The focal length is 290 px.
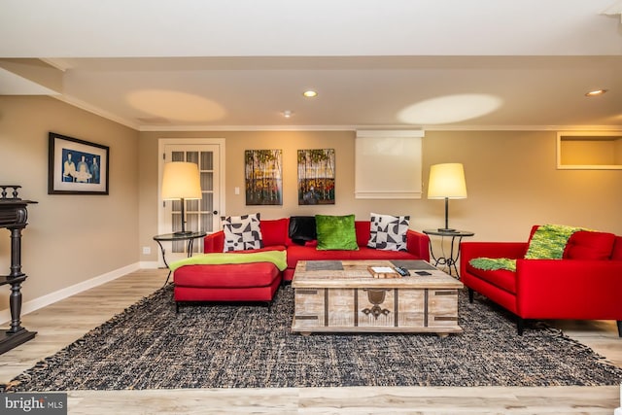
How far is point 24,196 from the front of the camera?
2777 millimetres

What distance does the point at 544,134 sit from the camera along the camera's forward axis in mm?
4555

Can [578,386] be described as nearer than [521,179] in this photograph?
Yes

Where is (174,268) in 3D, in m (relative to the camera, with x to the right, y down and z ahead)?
(-1.31, 0.59, 2.77)

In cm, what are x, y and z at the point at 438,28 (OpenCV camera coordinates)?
(74, -103, 167)

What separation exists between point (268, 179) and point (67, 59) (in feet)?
8.86

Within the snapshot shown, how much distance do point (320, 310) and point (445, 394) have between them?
0.97m

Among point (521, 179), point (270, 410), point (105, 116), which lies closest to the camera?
point (270, 410)

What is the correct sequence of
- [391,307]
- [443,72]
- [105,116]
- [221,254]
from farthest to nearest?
1. [105,116]
2. [221,254]
3. [443,72]
4. [391,307]

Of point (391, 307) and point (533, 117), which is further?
point (533, 117)

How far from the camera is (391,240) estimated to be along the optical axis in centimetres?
374

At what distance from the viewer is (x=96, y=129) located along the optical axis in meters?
3.73

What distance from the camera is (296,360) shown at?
6.31ft

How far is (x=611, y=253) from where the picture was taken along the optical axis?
7.57 feet

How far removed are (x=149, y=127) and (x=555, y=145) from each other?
21.1 ft

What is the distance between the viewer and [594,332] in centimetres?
235

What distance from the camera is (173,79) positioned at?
278 centimetres

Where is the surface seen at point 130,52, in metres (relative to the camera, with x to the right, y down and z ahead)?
(-1.21, -1.03, 1.93)

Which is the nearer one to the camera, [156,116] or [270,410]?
[270,410]

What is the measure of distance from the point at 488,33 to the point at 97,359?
3228 millimetres

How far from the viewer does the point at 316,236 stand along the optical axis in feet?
13.2

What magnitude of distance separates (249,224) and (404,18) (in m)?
2.94

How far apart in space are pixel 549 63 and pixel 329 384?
3.11m
